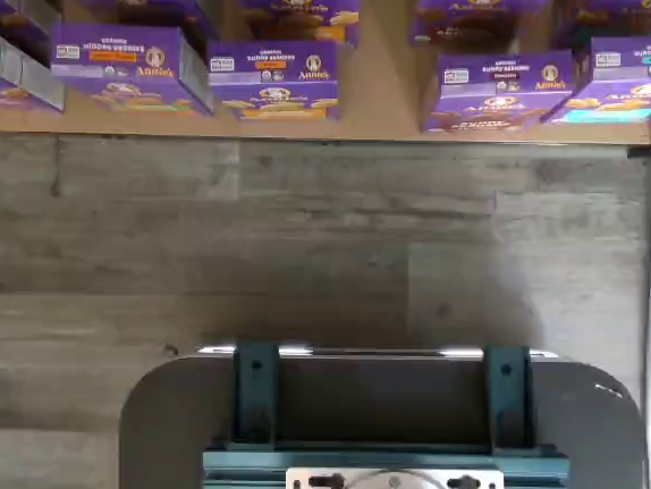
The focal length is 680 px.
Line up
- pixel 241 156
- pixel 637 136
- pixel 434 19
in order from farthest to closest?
pixel 241 156, pixel 637 136, pixel 434 19

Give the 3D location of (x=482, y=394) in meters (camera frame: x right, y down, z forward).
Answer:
(0.152, 0.144, 0.658)

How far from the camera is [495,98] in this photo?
72.6 centimetres

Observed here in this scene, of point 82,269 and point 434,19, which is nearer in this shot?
point 434,19

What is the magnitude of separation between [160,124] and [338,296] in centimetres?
34.5

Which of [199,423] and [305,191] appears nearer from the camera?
[199,423]

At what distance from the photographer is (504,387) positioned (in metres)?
0.634

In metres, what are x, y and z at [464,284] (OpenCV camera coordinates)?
(0.200, 0.057, 0.982)

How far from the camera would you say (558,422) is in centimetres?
65.6

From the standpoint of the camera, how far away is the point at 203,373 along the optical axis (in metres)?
0.663

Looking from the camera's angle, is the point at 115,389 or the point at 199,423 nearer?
the point at 199,423

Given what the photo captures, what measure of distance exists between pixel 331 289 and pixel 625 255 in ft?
1.376

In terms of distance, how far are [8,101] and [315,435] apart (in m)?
0.582

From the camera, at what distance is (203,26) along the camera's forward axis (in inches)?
33.11

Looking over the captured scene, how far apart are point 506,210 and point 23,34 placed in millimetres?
683

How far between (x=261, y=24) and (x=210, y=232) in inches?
12.25

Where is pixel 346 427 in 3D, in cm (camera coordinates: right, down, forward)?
(2.1, 17.8, 66.5)

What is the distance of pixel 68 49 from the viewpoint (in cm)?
73.3

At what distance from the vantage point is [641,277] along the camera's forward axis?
38.19 inches

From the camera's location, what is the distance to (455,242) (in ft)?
3.223

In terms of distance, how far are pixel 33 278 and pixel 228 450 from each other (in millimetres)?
534

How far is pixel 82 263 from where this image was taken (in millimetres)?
1004

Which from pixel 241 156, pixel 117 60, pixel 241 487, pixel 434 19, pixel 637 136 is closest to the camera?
pixel 241 487
